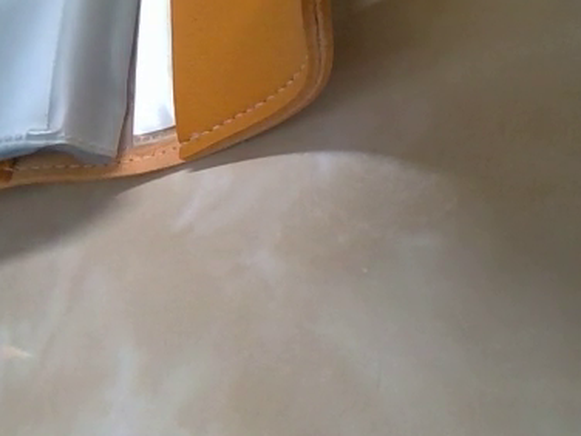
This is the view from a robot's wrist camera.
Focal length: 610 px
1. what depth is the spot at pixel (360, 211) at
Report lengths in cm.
9.3 centimeters
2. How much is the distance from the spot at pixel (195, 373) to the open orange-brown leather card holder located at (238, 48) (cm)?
5.6 centimeters
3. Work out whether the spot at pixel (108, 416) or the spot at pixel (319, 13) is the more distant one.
the spot at pixel (108, 416)
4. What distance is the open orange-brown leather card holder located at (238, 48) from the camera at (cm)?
10.7 centimeters
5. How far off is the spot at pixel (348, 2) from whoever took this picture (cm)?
10.6 centimeters
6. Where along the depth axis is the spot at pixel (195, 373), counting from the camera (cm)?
10.2 centimeters
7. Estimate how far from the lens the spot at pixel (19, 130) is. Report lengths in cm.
11.9 centimeters
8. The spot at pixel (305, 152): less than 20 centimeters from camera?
yes
